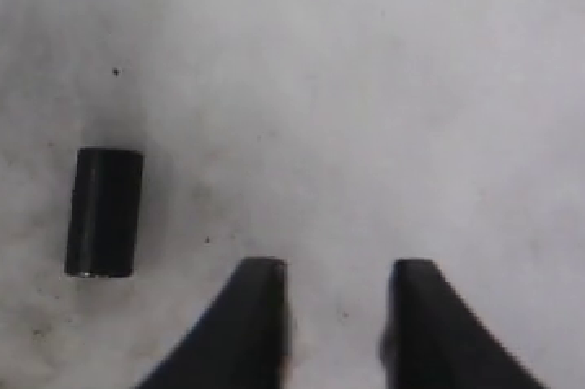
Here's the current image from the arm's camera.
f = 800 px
How wide must the gripper open to fit around the small black cylindrical sleeve? [centimetres] Digits only.
=> 1.9
How long is the small black cylindrical sleeve, measured along its longest visible side? [centimetres] Digits only.
=> 3.4
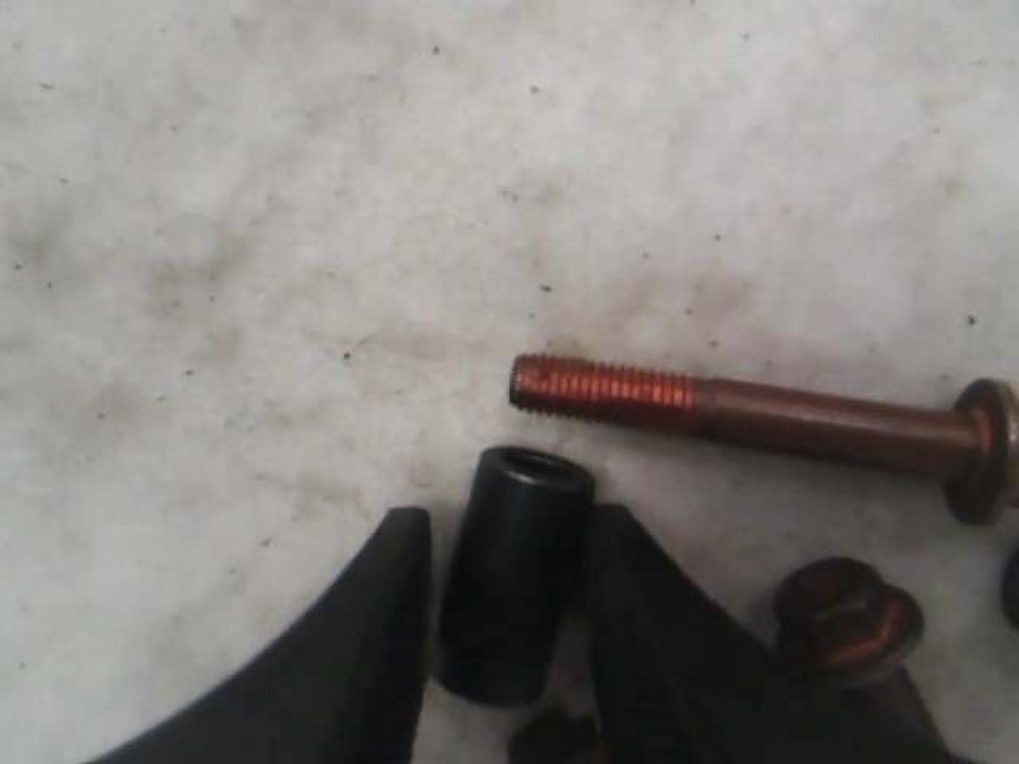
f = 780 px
How wide must the gripper open to fit around the short black cylindrical sleeve? [centimetres] Digits only.
=> 1.8
How long is the short black cylindrical sleeve, measured along its longest visible side? [centimetres] Digits only.
=> 3.6
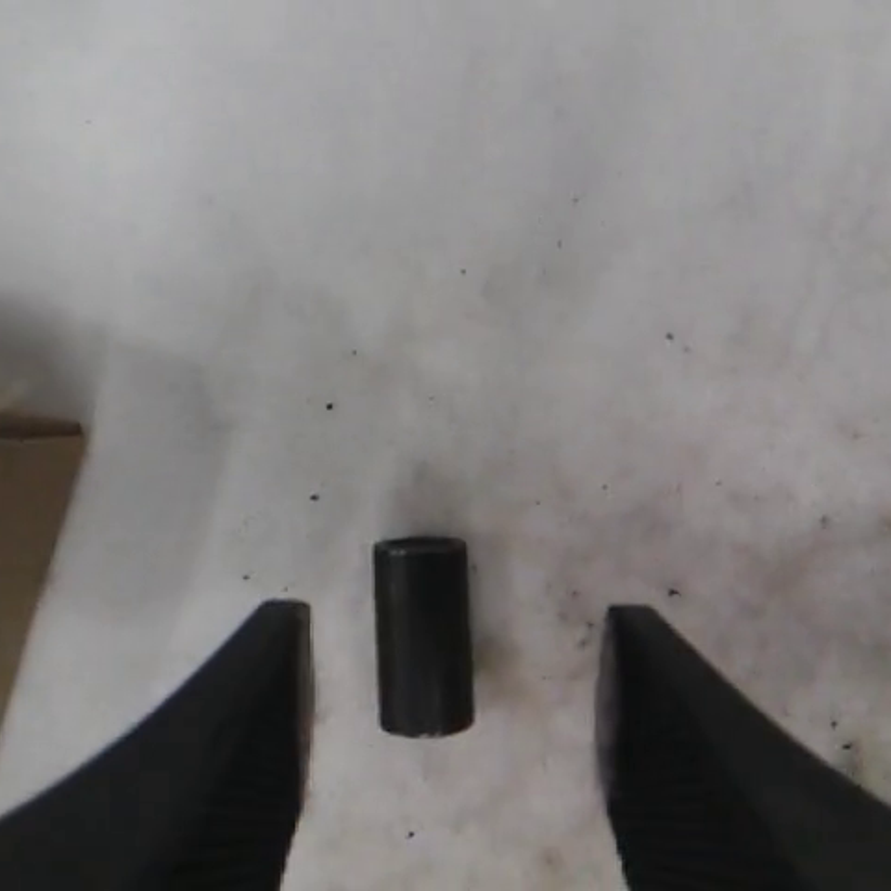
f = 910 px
How wide must the gripper open to fit around the black sleeve? [centimetres] Digits only.
=> 1.8
How long is the black sleeve, measured along its longest visible side? [centimetres] Digits only.
=> 3.5
